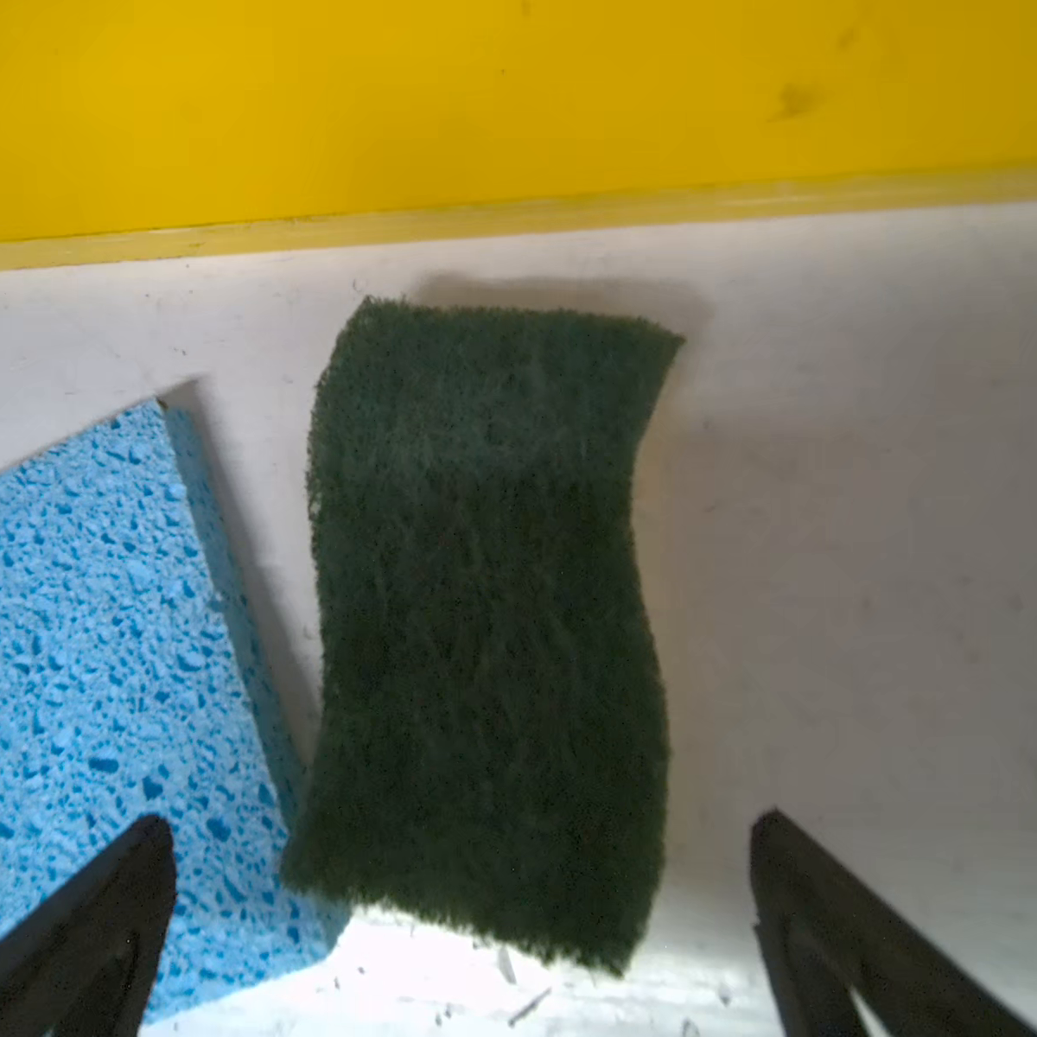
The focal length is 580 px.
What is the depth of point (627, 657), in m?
0.103
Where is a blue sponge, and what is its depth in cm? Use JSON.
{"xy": [111, 710], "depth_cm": 12.9}
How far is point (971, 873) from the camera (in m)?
0.112
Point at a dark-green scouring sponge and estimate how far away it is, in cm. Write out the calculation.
Location: (486, 801)
Endpoints: (321, 625), (653, 645)
Size in the image = sqrt((653 - 321)^2 + (645 - 625)^2) = 333 px
Real size ≈ 6.2 cm
Depth = focal length * real size / size in the image = 580 * 6.2 / 333 = 10.8 cm
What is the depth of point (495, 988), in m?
0.124
